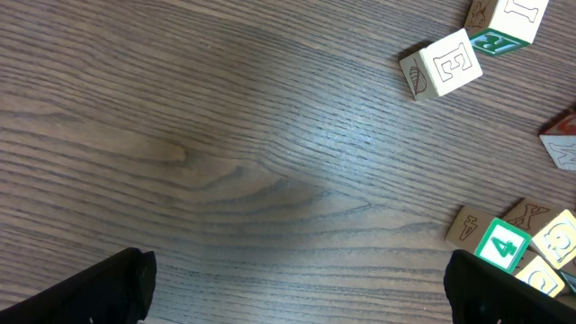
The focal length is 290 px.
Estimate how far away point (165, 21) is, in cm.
18.7
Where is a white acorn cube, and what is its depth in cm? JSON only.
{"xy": [441, 67], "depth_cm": 17.2}
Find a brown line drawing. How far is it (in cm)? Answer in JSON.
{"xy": [471, 225], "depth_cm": 19.7}
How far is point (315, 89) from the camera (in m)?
0.198
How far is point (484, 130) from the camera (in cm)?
20.9
